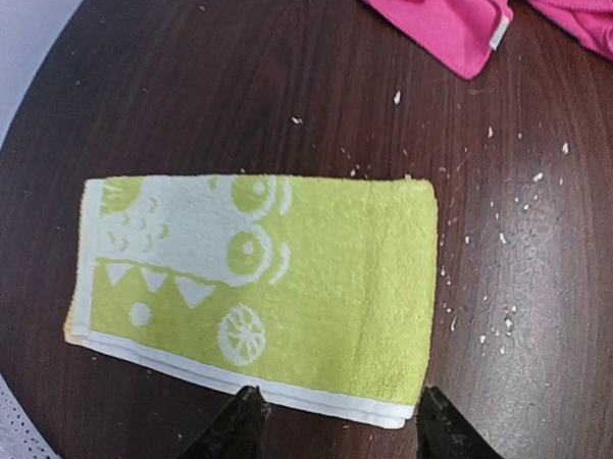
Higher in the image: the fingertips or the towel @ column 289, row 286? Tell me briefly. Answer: The towel @ column 289, row 286 is higher in the image.
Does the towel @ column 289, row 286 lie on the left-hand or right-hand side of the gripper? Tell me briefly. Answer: Left, judging by the image.
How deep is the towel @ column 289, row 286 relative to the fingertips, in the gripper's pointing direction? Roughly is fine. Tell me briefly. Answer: Estimated 90 mm.
